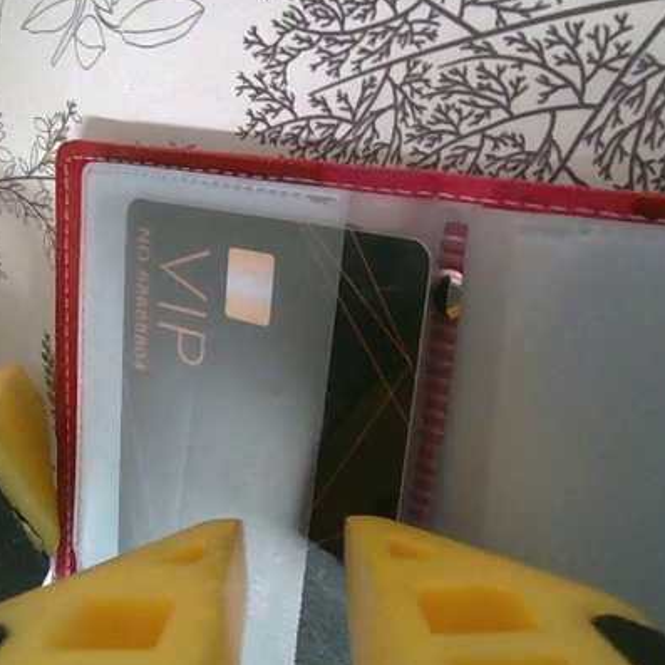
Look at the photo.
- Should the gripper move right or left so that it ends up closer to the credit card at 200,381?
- Left.
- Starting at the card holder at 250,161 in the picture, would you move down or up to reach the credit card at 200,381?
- Down.
